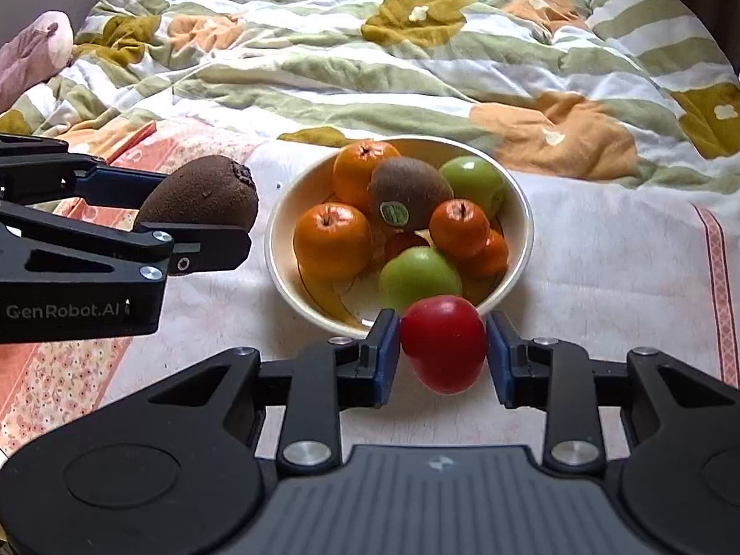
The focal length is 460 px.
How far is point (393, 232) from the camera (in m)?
0.35
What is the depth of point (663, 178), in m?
0.66
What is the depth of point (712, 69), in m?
0.83
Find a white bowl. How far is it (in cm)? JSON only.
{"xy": [346, 310], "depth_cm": 31.7}
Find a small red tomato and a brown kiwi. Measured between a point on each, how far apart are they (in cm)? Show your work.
Small red tomato: pixel (444, 338), depth ≈ 13.1 cm
Brown kiwi: pixel (213, 191), depth ≈ 16.7 cm
Difference across the image ≈ 10.2 cm
Depth difference = 16.7 - 13.1 = 3.6 cm
Straight-line distance = √(difference across the image² + depth difference²) = √(10.2² + 3.6²) = 10.8 cm
